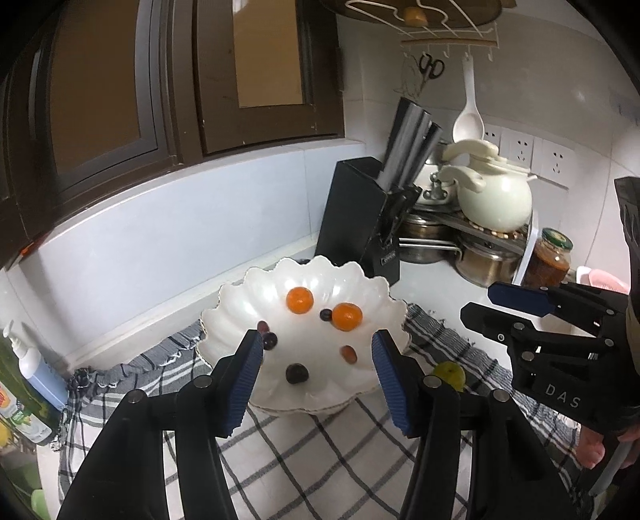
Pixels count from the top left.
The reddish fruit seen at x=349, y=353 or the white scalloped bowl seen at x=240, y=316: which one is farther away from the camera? The white scalloped bowl
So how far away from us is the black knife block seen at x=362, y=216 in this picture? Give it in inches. 14.5 in
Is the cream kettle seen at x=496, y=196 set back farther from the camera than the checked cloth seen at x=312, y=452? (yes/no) Yes
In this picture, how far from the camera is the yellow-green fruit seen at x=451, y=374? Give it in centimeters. 24.6 cm
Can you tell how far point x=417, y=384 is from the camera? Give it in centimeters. 7.5 cm
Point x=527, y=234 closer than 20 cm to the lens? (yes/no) No
